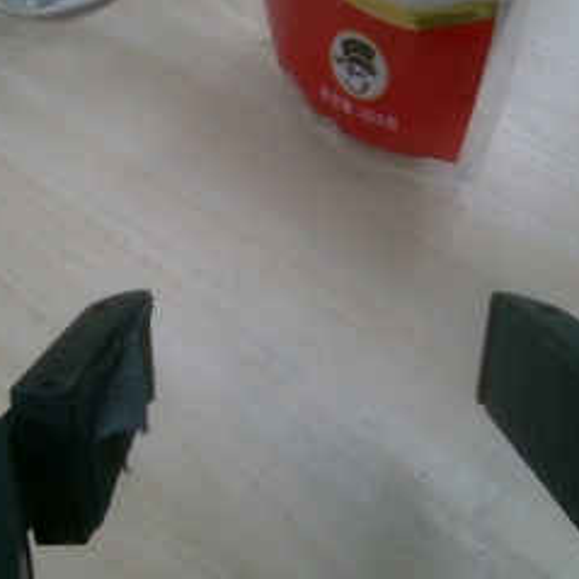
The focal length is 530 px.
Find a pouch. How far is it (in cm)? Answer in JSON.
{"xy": [398, 71], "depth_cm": 16.2}
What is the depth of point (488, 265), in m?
0.17
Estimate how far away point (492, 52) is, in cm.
15.1
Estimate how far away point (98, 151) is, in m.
0.20
